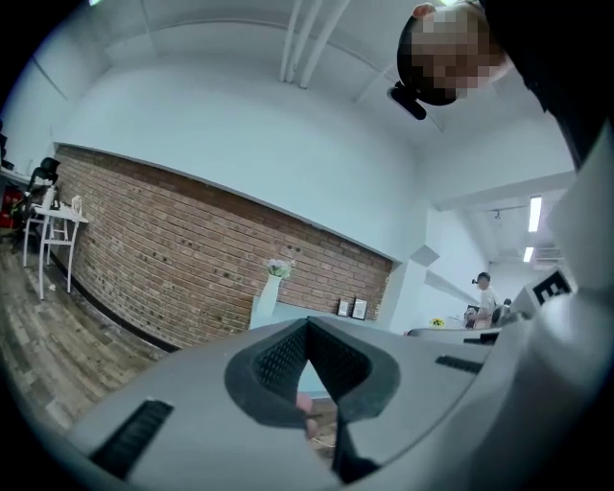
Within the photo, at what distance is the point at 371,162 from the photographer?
1.24 meters

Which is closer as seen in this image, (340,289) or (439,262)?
(340,289)

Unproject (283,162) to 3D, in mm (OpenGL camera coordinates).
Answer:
(-162, 623, -973)

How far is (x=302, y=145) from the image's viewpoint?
102.1 centimetres

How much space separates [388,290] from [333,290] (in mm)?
671

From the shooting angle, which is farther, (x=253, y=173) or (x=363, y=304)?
(x=363, y=304)

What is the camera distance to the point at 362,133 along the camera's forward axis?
4.009 ft

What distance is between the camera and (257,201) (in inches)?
38.33

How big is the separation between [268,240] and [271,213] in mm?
210

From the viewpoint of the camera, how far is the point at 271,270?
0.76m

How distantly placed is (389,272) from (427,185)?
114.5 cm

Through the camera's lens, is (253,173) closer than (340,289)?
Yes

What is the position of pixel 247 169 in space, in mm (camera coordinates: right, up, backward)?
(-400, 541, -898)

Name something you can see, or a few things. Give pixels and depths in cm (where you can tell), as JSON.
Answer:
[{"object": "white vase", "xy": [264, 303], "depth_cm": 73.7}, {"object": "light blue table", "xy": [287, 315], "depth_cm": 87.5}, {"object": "white stool", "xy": [53, 239]}]

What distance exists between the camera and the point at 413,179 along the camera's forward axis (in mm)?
1440

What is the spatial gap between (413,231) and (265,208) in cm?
146.4

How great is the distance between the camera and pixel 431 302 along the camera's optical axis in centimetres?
169.1

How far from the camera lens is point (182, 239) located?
0.87 metres
